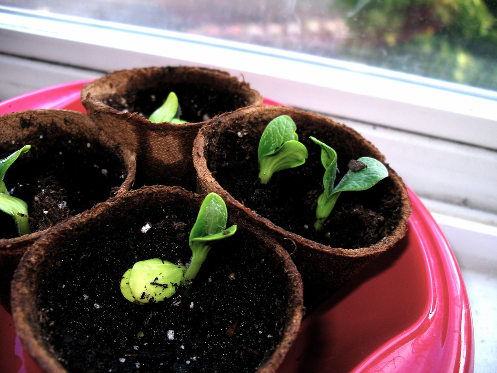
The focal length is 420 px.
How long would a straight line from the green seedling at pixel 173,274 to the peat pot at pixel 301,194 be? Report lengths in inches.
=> 2.4 in or so.
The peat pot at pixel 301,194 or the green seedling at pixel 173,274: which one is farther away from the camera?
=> That's the peat pot.
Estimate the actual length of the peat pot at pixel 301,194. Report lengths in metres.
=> My estimate is 0.077 m.
